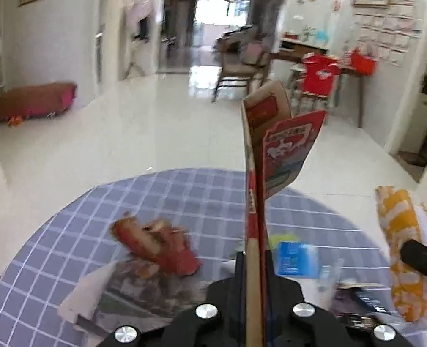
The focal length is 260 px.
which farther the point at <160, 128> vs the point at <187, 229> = point at <160, 128>
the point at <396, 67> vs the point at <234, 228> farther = point at <396, 67>
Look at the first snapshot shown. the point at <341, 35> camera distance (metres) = 3.30
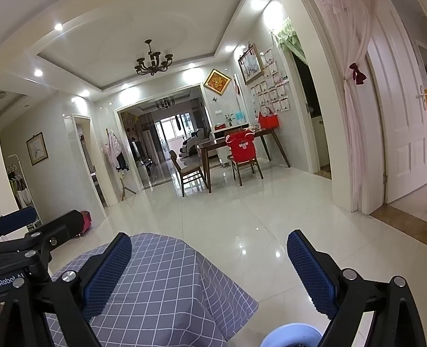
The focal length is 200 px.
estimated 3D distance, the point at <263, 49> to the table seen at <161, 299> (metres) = 3.48
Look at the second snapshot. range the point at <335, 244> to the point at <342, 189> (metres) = 0.59
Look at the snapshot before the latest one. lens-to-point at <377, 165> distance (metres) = 2.13
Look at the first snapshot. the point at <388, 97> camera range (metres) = 2.35
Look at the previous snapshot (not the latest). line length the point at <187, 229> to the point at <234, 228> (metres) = 0.07
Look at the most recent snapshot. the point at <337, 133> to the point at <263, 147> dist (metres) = 2.65
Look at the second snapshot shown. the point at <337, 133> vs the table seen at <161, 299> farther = point at <337, 133>
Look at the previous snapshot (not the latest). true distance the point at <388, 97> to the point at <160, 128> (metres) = 2.47
